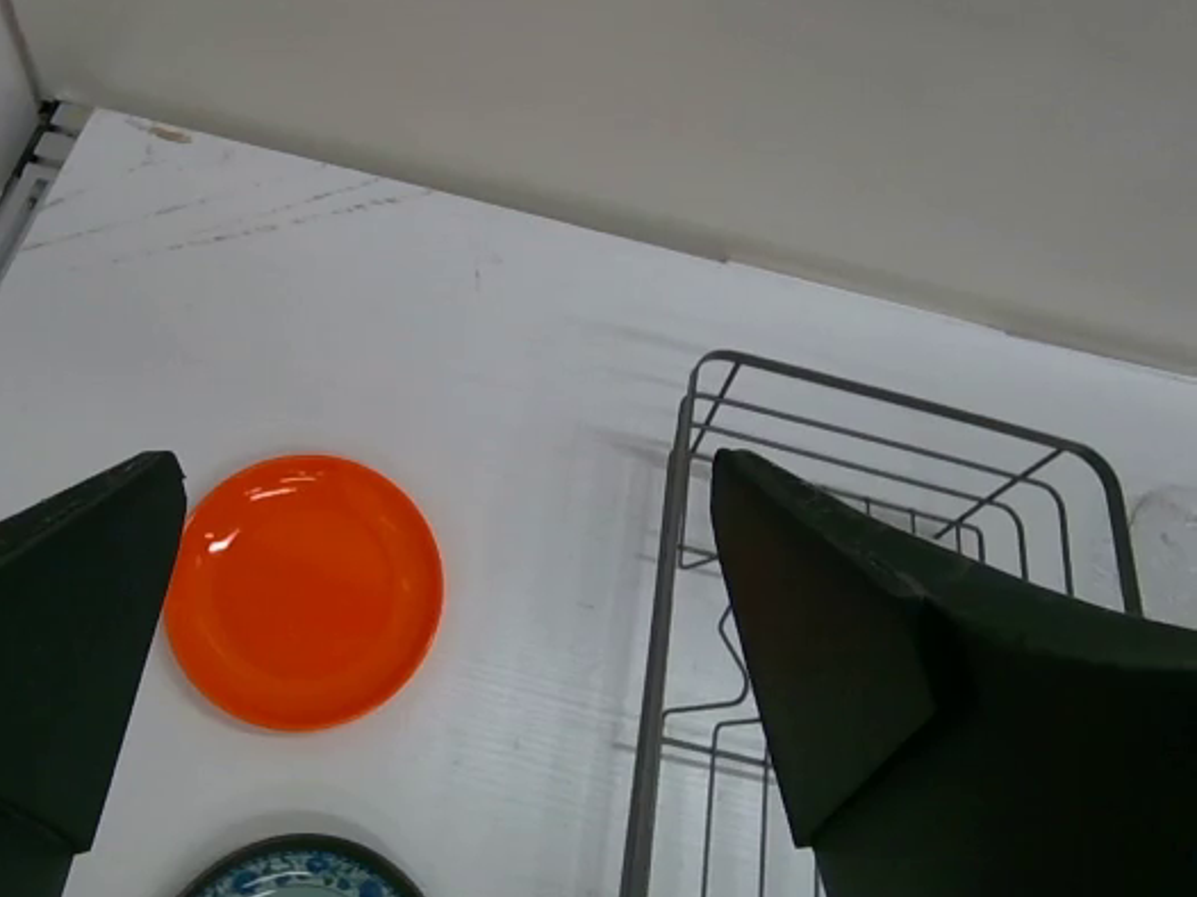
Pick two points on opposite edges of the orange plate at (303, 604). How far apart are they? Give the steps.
Actual span ≈ 14.9 cm
Edges: (272, 726), (340, 461)
Span in pixels = √((340 - 272)² + (726 - 461)²) = 274 px
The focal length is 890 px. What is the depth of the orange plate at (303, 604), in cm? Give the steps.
Depth = focal length · actual span / span in pixels = 890 · 14.9 / 274 = 48.4 cm
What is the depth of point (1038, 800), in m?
0.063
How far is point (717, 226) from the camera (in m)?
0.642
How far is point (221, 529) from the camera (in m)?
0.504
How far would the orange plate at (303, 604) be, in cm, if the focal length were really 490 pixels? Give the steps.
Depth = focal length · actual span / span in pixels = 490 · 14.9 / 274 = 26.6 cm
